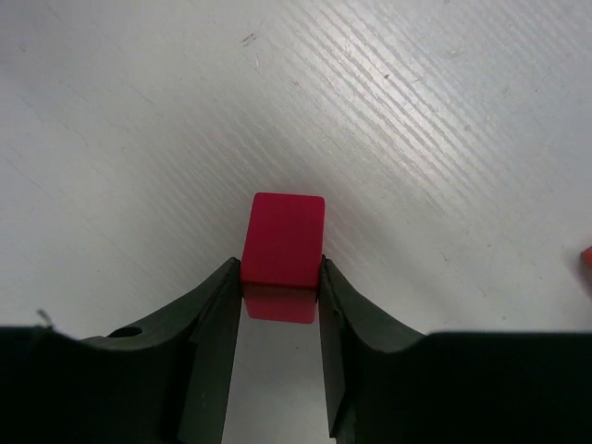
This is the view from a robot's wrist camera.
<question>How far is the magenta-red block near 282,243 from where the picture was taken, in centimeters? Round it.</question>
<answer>14 cm.</answer>
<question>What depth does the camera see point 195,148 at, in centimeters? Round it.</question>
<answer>16 cm from the camera.</answer>
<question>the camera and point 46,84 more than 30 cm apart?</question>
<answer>no</answer>
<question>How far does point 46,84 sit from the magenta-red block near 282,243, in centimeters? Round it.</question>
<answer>I get 13 cm.</answer>
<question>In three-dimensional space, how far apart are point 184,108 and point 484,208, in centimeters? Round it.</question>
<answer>About 13 cm apart.</answer>
